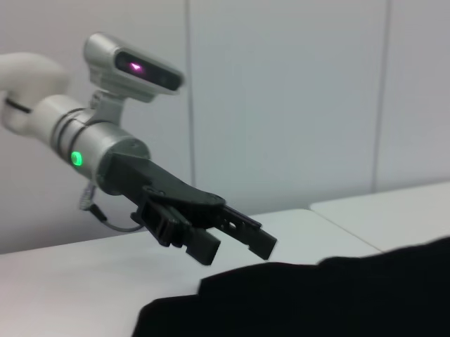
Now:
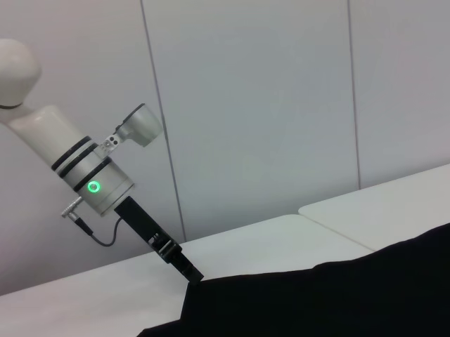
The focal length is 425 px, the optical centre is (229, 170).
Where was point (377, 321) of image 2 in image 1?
[382, 316]
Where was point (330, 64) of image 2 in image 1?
[358, 66]
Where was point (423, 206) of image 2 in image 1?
[435, 216]
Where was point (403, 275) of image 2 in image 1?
[410, 277]
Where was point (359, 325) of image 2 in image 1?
[364, 317]
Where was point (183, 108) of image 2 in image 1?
[210, 92]
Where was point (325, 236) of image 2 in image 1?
[335, 233]
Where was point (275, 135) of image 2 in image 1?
[296, 130]
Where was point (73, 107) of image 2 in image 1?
hidden
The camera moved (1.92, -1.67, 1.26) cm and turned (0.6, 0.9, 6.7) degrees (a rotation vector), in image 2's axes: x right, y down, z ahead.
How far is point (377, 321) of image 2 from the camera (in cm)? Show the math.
Match in image 1: (382, 316)
Lens distortion: small
Without the rotation = (382, 316) rotated by (-0.6, -0.9, -6.7) degrees = (391, 302)
Parallax in y = 302 − 321 = -19 px
Pixels from centre = 302 − 170 = 132 px
Depth = (focal length × move down − pixels from centre × move ahead) / parallax = (425 × (-1.67) − 132 × 1.26) / (-19) = (-709.75 − 166.32) / (-19) = -876.07 / (-19) = 46.1 cm
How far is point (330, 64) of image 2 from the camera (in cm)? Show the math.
Match in image 1: (358, 66)
Lens distortion: small
Without the rotation = (358, 66) rotated by (-0.6, -0.9, -6.7) degrees = (338, 57)
Parallax in x = 338 − 330 = 8 px, too small to triangulate
Estimated depth ≈ 85.7 cm
